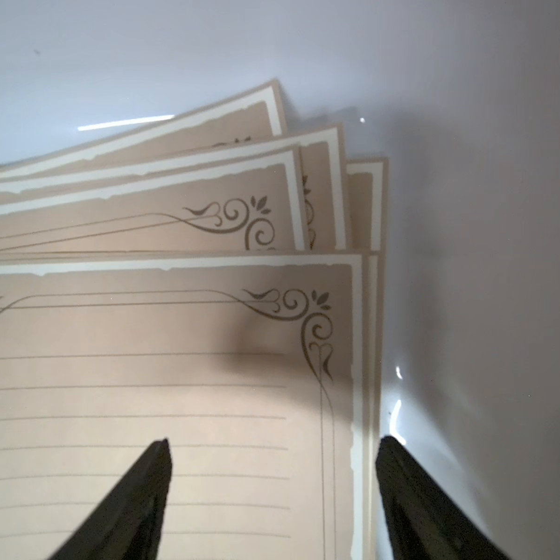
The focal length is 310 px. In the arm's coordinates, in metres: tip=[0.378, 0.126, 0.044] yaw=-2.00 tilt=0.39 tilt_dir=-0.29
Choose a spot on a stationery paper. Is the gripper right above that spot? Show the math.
Stationery paper: pixel (127, 388)
Spot straight below the gripper: (271, 411)
Gap right in the picture ≈ -0.057 m
Gap up in the picture ≈ 0.007 m
Picture right, in the arm's axes = (cos(yaw), sin(yaw)) = (cos(-2.00), sin(-2.00)) = (-0.416, -0.909)
Picture up, in the arm's axes = (-sin(yaw), cos(yaw)) = (0.909, -0.416)
Move = gap right * picture right + gap up * picture up = -0.057 * (-0.416, -0.909) + 0.007 * (0.909, -0.416) = (0.030, 0.049) m
Target = tip + move = (0.378, 0.126) + (0.030, 0.049) = (0.408, 0.175) m
Length of the move = sqrt(0.030^2 + 0.049^2) = 0.057 m
Lined up (within 0.02 m)? 0.057 >= 0.02, so no
